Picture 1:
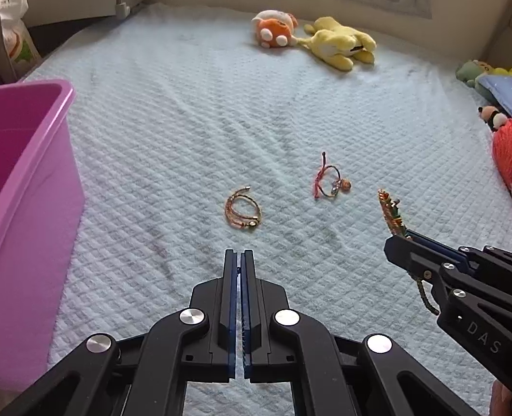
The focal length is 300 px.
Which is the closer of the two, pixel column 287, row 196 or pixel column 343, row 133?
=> pixel column 287, row 196
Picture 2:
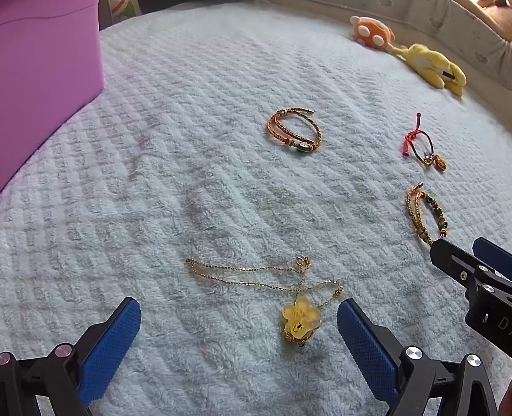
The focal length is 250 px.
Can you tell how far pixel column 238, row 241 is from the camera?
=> around 14.0 centimetres
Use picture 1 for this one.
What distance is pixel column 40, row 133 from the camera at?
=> around 21.4 centimetres
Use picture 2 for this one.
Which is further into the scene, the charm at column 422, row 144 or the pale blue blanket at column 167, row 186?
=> the charm
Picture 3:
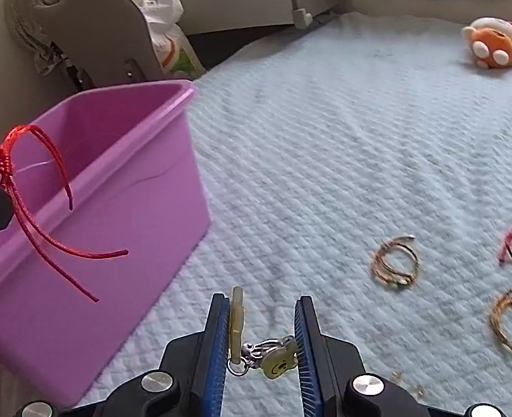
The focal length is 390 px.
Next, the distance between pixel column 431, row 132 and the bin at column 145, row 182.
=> around 44.0 centimetres
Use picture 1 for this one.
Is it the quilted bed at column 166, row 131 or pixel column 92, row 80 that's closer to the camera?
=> the quilted bed at column 166, row 131
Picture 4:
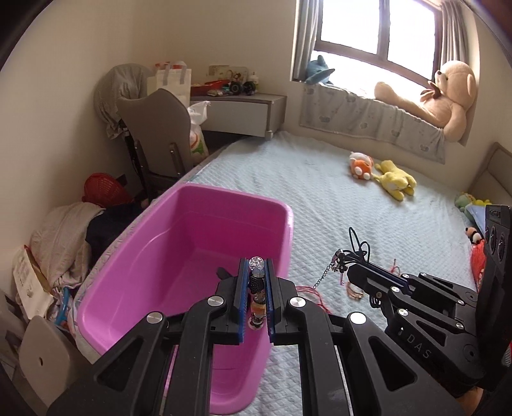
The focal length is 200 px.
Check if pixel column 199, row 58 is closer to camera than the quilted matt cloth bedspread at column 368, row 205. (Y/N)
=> N
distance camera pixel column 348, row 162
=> around 100.3 centimetres
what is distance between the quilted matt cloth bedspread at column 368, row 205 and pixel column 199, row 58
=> around 150.2 centimetres
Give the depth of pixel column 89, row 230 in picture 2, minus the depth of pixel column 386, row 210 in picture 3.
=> -31.9 centimetres
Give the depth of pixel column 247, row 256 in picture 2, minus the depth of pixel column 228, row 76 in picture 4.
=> -100.3 centimetres
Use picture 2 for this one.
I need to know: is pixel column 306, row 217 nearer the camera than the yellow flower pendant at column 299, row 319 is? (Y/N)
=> N
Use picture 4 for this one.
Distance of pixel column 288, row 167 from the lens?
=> around 88.2 centimetres
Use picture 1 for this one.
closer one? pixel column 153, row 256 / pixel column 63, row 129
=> pixel column 63, row 129
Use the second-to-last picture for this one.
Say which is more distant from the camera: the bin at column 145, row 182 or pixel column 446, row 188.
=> pixel column 446, row 188
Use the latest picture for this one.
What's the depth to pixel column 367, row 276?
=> around 13.6 centimetres
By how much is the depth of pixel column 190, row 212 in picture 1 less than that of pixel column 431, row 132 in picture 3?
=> 14.8 centimetres
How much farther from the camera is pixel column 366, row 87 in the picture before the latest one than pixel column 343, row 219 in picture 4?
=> 10.6 centimetres
